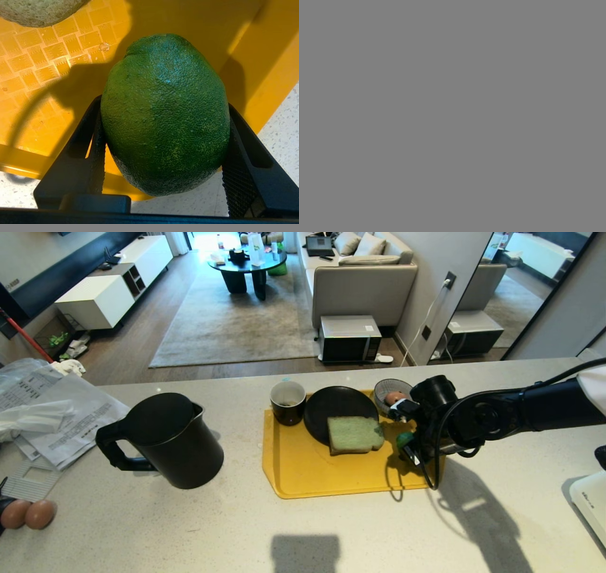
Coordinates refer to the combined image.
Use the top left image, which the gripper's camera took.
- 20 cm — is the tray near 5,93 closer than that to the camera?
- Yes.
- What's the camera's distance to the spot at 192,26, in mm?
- 127 mm, roughly.
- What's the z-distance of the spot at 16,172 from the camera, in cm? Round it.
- Roughly 13 cm.
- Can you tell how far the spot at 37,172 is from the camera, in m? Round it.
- Somewhere near 0.13 m.
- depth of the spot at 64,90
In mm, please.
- Roughly 125 mm from the viewpoint.
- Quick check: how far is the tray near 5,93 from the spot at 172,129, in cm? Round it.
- About 11 cm apart.
